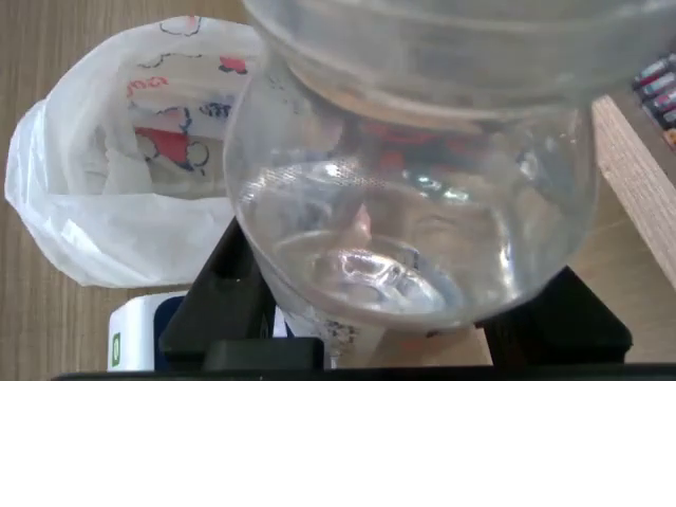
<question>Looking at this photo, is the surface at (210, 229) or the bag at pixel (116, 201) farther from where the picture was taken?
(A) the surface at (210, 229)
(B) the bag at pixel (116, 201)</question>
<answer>A</answer>
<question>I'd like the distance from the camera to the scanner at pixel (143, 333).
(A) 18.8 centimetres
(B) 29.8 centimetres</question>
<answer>A</answer>
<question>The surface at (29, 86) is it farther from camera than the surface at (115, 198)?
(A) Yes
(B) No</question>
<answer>A</answer>
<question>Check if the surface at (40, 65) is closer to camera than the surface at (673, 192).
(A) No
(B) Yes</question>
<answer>A</answer>
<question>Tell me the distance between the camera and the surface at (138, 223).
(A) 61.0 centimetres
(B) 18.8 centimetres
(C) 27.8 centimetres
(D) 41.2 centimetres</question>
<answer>B</answer>
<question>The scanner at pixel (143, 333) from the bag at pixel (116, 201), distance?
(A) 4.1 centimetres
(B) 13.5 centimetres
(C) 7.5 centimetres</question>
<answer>C</answer>
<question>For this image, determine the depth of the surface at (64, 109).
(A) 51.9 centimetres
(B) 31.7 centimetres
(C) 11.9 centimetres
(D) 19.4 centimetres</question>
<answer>D</answer>
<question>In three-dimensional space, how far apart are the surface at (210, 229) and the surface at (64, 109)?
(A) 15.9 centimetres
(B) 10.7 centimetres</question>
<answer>B</answer>
